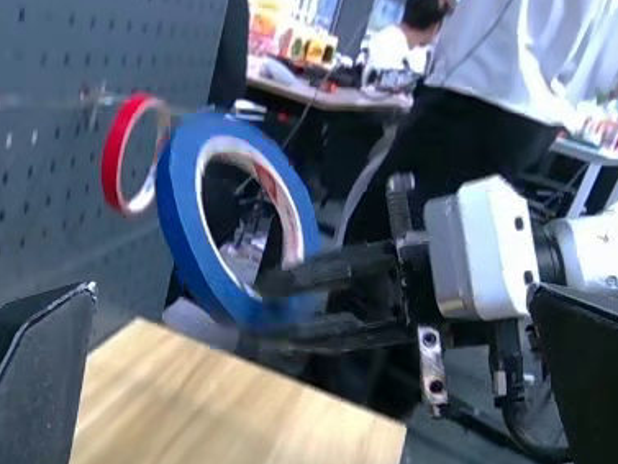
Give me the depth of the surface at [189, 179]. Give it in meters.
0.274 m
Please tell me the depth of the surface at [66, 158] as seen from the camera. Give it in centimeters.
42.8 cm
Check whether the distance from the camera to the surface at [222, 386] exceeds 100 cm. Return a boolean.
false
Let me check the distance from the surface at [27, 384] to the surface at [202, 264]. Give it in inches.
7.5 in
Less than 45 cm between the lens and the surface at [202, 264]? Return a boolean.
true
